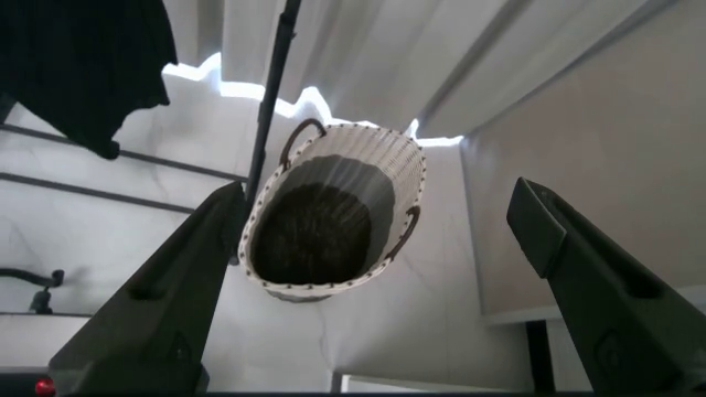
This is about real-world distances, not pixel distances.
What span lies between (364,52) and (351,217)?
51.4 centimetres

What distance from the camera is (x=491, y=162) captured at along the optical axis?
143.5cm

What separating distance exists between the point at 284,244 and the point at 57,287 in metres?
0.584

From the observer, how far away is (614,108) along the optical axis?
1029mm

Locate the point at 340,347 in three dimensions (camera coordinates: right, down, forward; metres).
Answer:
(-0.028, 0.456, 1.077)

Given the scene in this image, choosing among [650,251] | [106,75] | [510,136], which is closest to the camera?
[106,75]

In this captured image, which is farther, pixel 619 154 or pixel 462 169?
pixel 462 169

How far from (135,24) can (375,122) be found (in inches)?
35.63

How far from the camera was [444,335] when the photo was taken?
3.985 ft

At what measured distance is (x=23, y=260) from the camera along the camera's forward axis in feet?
2.882

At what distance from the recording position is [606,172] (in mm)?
1016

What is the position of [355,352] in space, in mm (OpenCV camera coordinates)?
(19, 474, 1088)

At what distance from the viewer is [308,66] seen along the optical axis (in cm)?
112.3

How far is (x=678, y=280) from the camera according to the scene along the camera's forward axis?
32.38 inches

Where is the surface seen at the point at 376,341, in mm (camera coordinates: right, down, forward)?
(86, 455, 1125)

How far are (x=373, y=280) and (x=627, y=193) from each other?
774mm

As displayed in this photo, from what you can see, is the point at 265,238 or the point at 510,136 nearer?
the point at 265,238

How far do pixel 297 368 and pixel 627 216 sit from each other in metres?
0.999

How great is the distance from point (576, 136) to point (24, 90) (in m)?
1.350

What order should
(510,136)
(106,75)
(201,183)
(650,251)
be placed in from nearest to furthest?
(106,75) → (650,251) → (201,183) → (510,136)

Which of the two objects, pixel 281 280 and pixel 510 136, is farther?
pixel 510 136

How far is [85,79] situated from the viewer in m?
0.599

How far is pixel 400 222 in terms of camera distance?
84.5cm
